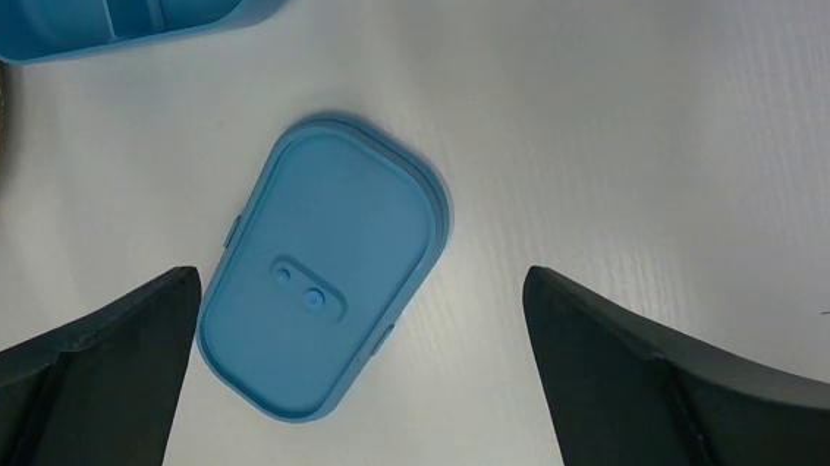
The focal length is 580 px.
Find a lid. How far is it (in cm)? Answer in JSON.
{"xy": [336, 239], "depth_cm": 29.6}
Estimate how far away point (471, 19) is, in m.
0.249
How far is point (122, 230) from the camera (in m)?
0.359
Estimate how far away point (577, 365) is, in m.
0.114
